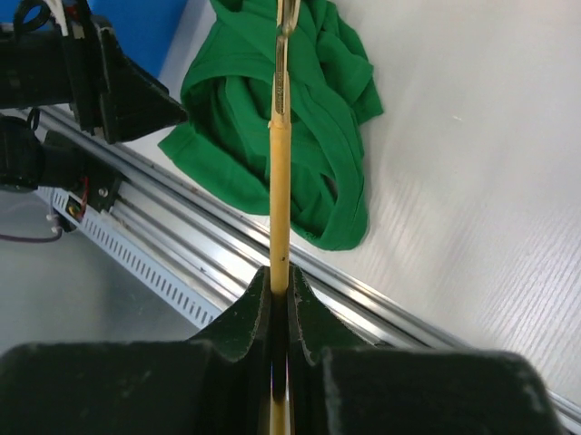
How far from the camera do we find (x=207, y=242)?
0.442m

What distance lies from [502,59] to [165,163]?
39.4cm

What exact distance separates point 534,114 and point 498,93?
0.032 metres

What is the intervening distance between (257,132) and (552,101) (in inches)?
9.53

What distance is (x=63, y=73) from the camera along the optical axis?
0.277m

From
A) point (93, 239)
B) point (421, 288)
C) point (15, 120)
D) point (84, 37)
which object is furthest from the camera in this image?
point (93, 239)

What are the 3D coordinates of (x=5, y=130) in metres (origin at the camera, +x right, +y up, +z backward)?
(-0.354, 0.113, -0.437)

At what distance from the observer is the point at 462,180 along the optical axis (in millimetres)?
308

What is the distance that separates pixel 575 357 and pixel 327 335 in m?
0.302

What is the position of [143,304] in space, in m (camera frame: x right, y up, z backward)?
(-0.204, -0.116, -0.493)

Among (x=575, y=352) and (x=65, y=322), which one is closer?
(x=575, y=352)

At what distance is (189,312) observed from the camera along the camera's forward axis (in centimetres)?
45.3

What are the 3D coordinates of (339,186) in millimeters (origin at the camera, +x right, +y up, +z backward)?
(45, 31, -322)

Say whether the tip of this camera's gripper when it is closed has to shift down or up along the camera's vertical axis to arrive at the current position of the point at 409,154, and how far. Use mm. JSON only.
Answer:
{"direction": "up", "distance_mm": 81}

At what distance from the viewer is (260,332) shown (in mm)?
79

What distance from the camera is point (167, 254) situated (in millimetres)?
471

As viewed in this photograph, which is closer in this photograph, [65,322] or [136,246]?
[136,246]

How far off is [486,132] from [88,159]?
0.529m

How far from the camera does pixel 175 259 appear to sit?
46.5 cm

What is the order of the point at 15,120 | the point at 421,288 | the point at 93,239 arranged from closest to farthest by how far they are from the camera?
the point at 421,288 < the point at 15,120 < the point at 93,239

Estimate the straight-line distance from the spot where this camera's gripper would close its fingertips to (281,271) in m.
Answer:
0.037

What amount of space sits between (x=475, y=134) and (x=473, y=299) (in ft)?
0.467

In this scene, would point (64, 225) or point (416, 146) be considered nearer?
point (416, 146)

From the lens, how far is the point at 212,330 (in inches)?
3.13

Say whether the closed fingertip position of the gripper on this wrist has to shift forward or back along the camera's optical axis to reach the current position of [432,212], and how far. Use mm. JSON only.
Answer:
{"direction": "forward", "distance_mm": 171}

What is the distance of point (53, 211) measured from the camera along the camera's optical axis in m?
0.593

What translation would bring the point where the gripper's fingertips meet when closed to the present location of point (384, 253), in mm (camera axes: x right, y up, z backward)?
(94, -11, -192)
